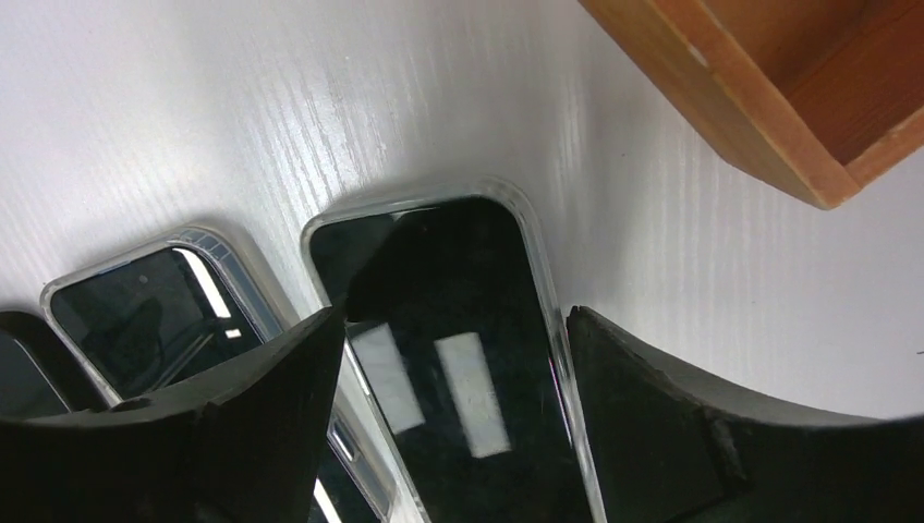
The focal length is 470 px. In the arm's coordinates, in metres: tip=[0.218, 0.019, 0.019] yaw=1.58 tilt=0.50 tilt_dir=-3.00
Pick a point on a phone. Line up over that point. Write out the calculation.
Phone: at (428, 258)
Going straight down, the gripper lands at: (454, 316)
Gap right in the image ≈ -0.008 m
Gap up in the image ≈ 0.019 m
Image right, in the arm's axes = (cos(yaw), sin(yaw)) = (cos(1.58), sin(1.58)) = (-0.009, 1.000)
Image up, in the arm's axes = (-sin(yaw), cos(yaw)) = (-1.000, -0.009)
Move = gap right × image right + gap up × image up = -0.008 × (-0.009, 1.000) + 0.019 × (-1.000, -0.009) = (-0.019, -0.008) m
New position = tip + move = (0.218, 0.019) + (-0.019, -0.008) = (0.199, 0.011) m
Distance to move = √((-0.019)² + (-0.008)²) = 0.021 m
Lined up before the move (within 0.02 m)? 0.021 ≥ 0.02, so no
